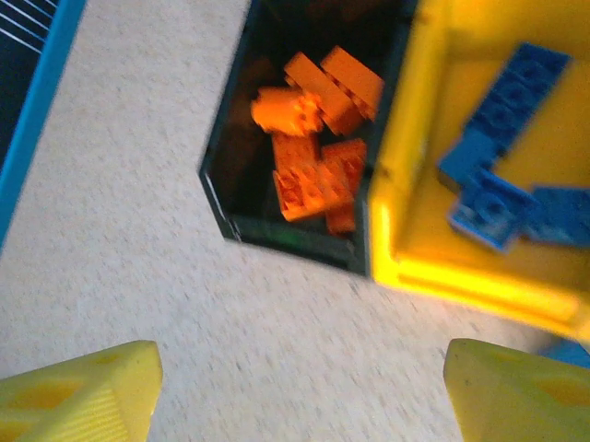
- If this photo were printed on thin paper and viewed from the front, which side would the yellow bin @ <536, 284> be on, left or right?
- Right.
- Suppose a robot drags the blue brick @ <492, 211> a little to the right. Relative to the image, is that toward the centre or away from the centre?
- Away from the centre.
- After a vertical flip (top swapped with bottom), which half of the image would the blue brick @ <492, 211> be in, right or left?
- Right.
